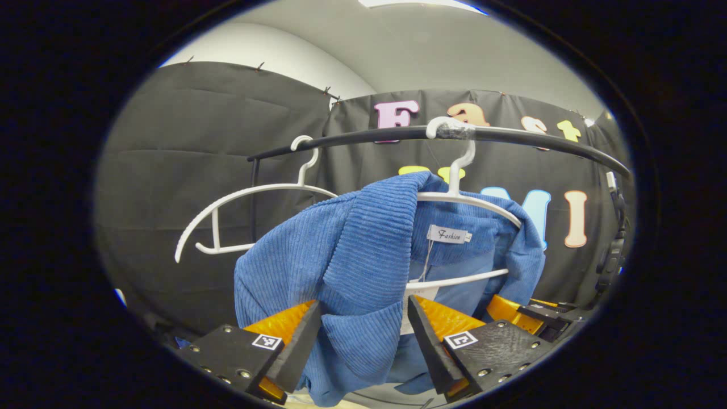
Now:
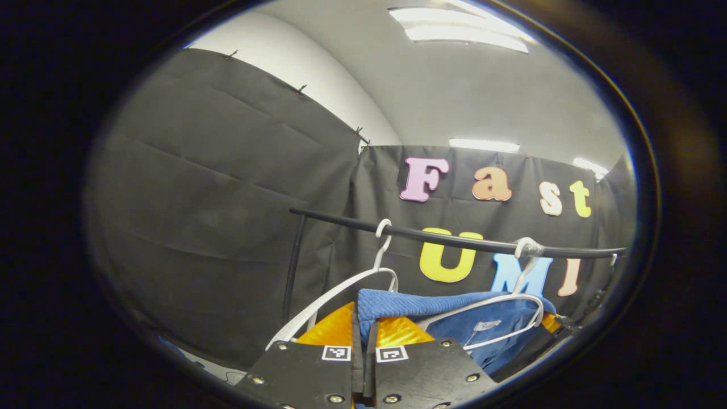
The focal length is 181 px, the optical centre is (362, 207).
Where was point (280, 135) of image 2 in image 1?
[244, 107]
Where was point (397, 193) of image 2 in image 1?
hidden
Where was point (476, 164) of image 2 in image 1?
[448, 102]
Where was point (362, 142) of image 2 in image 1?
[332, 99]
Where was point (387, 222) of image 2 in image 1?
[306, 138]
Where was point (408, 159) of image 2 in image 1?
[376, 105]
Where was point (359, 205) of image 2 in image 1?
[334, 156]
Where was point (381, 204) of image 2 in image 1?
[355, 151]
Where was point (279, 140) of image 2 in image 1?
[244, 112]
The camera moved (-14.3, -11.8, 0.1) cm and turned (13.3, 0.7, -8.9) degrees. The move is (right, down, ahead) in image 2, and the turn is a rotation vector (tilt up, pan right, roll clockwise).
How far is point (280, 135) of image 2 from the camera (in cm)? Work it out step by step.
In image 1: (244, 107)
Lens distortion: too large to triangulate
Depth by eye ≈ 89.2 cm
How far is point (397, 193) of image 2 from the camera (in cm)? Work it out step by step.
In image 1: hidden, so can't triangulate
Depth by eye ≈ 119.6 cm
